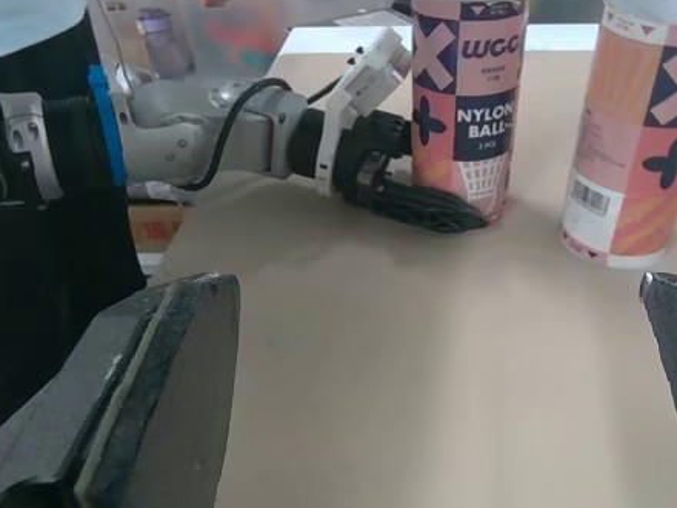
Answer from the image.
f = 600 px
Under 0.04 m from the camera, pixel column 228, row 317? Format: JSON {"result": false}
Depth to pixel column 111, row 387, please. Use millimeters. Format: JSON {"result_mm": 66}
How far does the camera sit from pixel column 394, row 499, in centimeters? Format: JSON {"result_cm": 23.9}
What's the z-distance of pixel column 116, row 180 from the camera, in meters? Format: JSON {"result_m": 0.397}
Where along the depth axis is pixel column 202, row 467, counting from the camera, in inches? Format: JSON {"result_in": 3.1}
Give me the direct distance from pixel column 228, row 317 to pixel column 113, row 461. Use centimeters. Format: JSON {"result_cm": 3.9}
